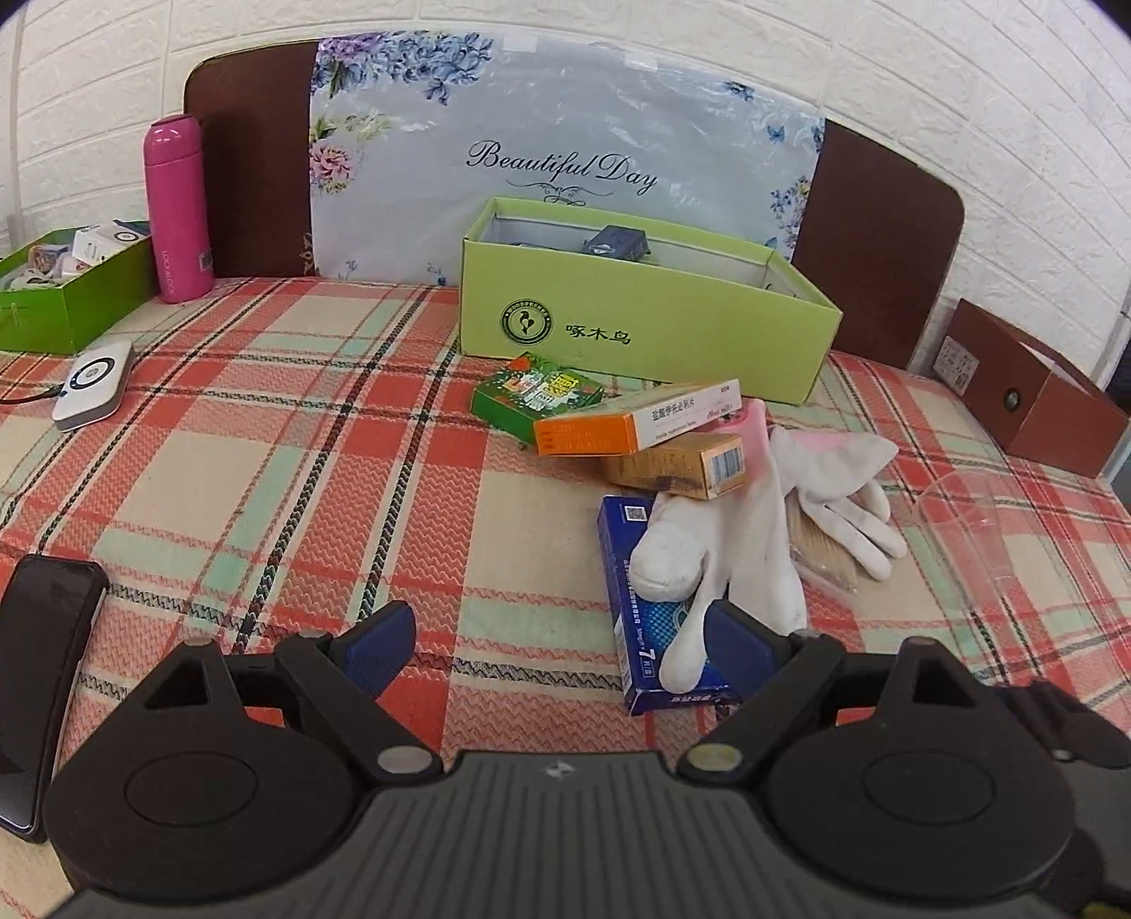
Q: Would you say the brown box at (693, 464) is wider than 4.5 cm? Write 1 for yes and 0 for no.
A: 0
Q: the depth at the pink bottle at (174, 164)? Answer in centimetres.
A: Roughly 32.6 cm.
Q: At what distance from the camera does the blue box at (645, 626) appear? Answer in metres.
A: Roughly 0.206 m.
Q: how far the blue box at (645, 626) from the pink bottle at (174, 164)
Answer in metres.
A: Roughly 0.544 m.
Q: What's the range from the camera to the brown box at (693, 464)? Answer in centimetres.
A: Roughly 23.3 cm.
